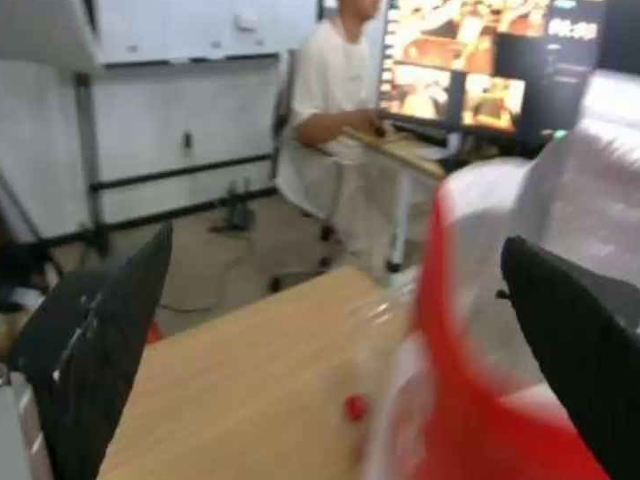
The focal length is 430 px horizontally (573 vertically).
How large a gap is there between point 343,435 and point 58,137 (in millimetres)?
2540

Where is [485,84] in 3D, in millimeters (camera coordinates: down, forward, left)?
(-349, 1318, -493)

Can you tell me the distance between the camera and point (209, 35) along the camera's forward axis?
102.92 inches

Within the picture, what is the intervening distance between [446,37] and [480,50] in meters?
0.10

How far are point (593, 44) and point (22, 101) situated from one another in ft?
8.60

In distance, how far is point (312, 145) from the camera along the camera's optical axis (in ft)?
6.04

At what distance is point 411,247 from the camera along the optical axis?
157.8 cm

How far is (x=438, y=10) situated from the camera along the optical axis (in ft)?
4.31

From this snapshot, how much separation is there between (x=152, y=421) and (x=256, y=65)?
2.79 m

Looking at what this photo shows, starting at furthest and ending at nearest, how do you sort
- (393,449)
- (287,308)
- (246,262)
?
(246,262) → (287,308) → (393,449)

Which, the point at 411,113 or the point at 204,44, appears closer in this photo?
the point at 411,113

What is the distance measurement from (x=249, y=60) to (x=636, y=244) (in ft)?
9.50

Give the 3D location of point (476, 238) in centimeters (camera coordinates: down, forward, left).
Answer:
(-0.1, 33.1, -11.8)

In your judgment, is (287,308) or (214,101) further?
(214,101)

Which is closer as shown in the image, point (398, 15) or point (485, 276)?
point (485, 276)

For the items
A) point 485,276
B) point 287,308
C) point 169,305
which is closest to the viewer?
point 485,276

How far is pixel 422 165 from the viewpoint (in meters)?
1.40

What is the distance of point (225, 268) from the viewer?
8.328 ft

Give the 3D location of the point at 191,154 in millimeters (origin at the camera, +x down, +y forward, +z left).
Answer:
(-433, 2907, 875)

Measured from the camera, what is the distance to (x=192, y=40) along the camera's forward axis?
2545mm

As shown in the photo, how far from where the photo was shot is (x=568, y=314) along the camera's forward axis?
10.5 centimetres

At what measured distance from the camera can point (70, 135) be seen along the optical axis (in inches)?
97.32

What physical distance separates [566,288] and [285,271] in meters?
2.46
